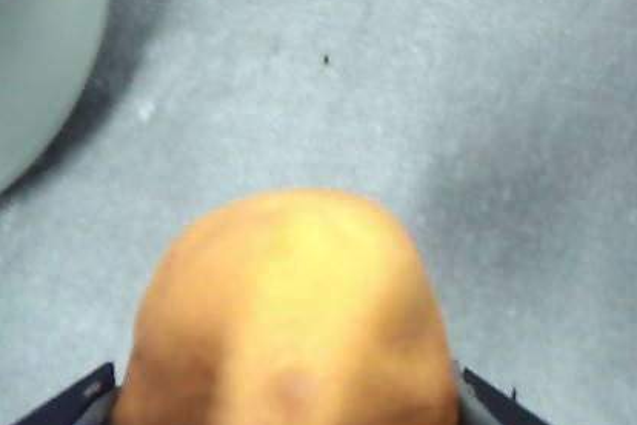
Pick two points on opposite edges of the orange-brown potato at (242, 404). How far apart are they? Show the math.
Real size ~ 5.6 cm
Edge pixels: (116, 404), (459, 404)
Size in pixels = 459 - 116 = 343 px
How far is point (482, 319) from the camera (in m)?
0.29
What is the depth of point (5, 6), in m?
0.24
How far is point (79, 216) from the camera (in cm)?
32.6
